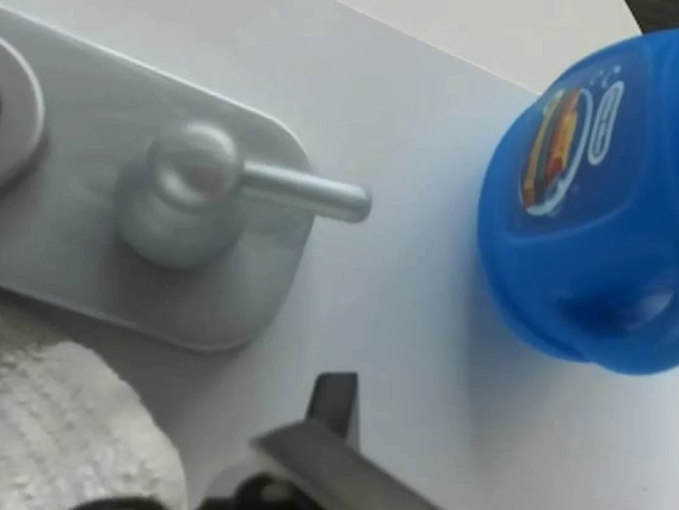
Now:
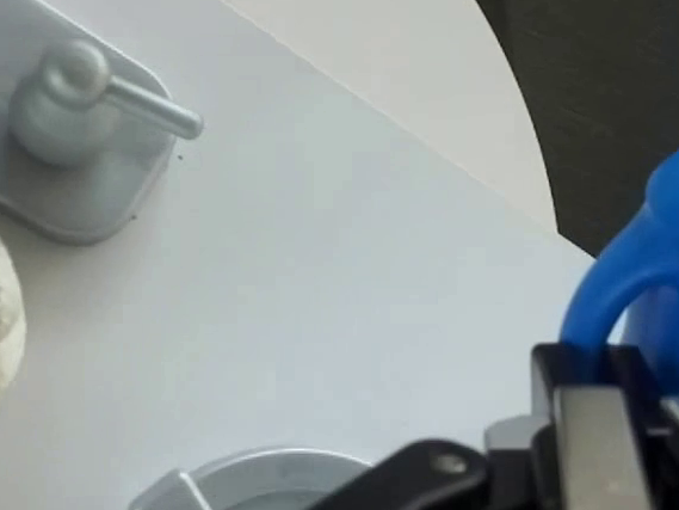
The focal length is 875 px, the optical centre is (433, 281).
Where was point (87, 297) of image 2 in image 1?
[249, 416]
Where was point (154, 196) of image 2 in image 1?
[304, 270]
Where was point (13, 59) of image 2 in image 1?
[107, 144]
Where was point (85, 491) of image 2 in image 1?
out of view
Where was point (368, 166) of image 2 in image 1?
hidden
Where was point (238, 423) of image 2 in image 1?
out of view
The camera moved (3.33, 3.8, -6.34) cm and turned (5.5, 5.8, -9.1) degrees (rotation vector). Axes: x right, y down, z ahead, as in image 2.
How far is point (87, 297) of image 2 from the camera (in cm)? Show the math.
Match in image 1: (249, 416)
Lens distortion: small
Without the rotation = (249, 416) rotated by (-5.5, -5.8, 9.1) degrees = (123, 469)
Parallax in y = 469 - 297 = 172 px
Pixels from centre = 469 - 281 = 188 px
Depth = (focal length * move down - pixels from centre * move ahead) / parallax = (875 * 3.8 - 188 * (-6.34)) / 172 = (3325 - (-1191.92)) / 172 = 4516.92 / 172 = 26.3 cm
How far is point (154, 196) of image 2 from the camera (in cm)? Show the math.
Match in image 1: (304, 270)
Lens distortion: small
Without the rotation = (304, 270) rotated by (-5.5, -5.8, 9.1) degrees = (208, 327)
Parallax in y = 327 - 196 = 131 px
Pixels from centre = 327 - 281 = 46 px
Depth = (focal length * move down - pixels from centre * move ahead) / parallax = (875 * 3.8 - 46 * (-6.34)) / 131 = (3325 - (-291.64)) / 131 = 3616.64 / 131 = 27.6 cm
